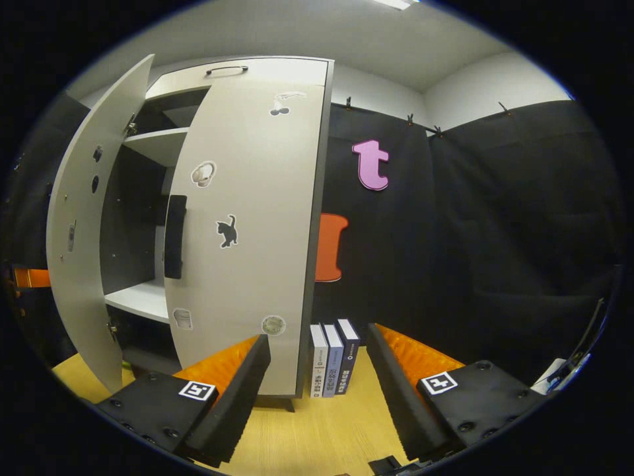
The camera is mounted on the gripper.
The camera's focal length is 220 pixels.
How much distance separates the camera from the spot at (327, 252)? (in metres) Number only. 0.890
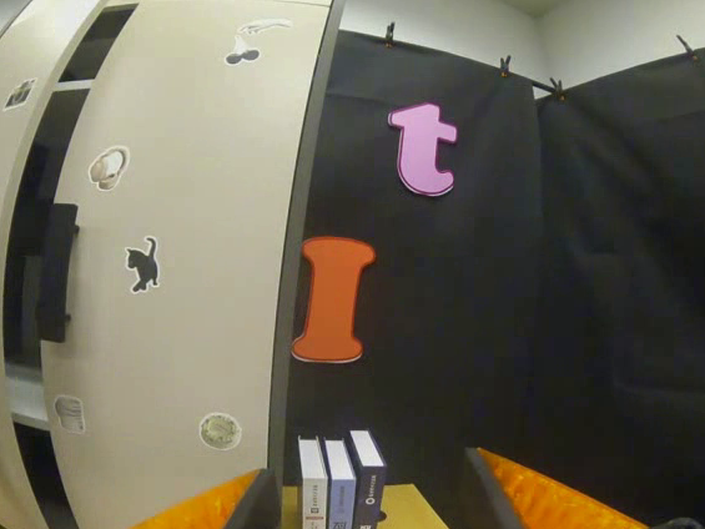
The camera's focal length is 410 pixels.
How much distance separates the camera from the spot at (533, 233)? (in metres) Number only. 1.060
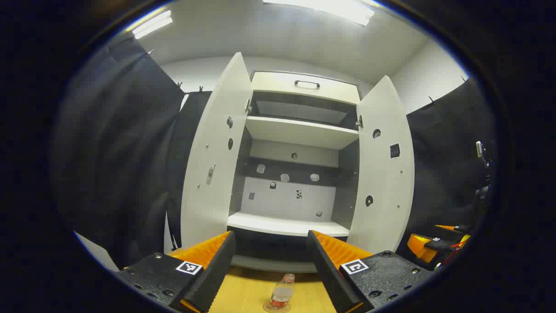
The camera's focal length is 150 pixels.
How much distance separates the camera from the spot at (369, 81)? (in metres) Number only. 1.940
